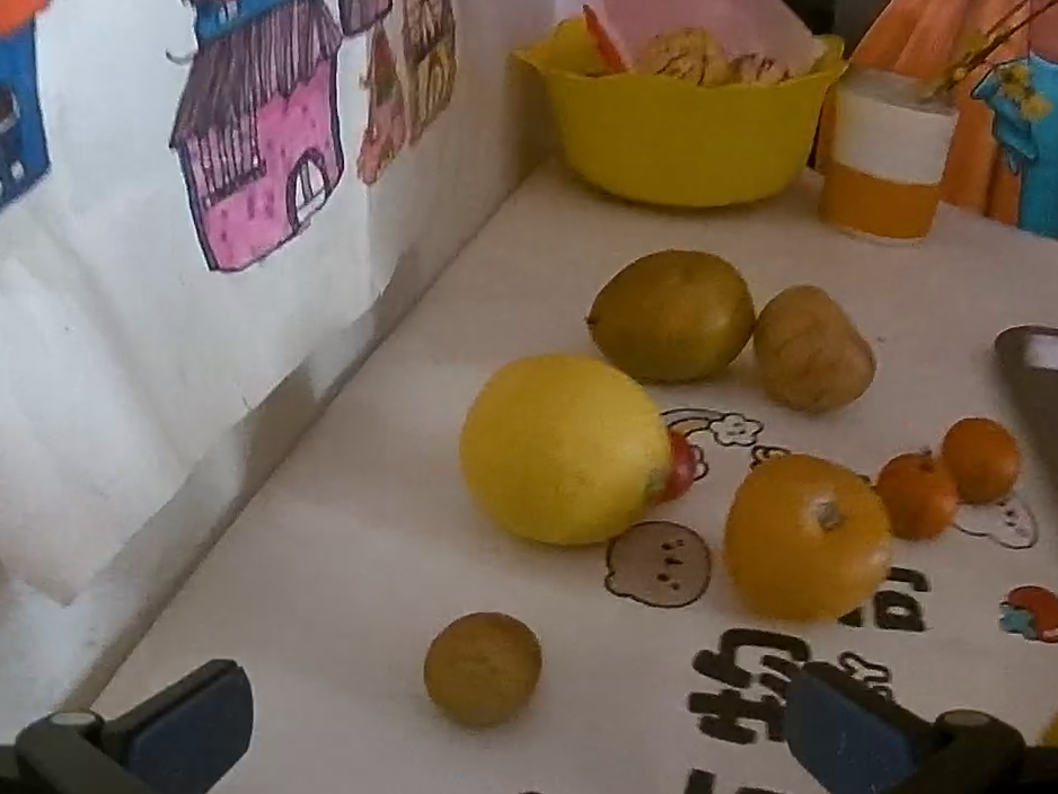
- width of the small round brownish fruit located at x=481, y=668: 2.8 centimeters
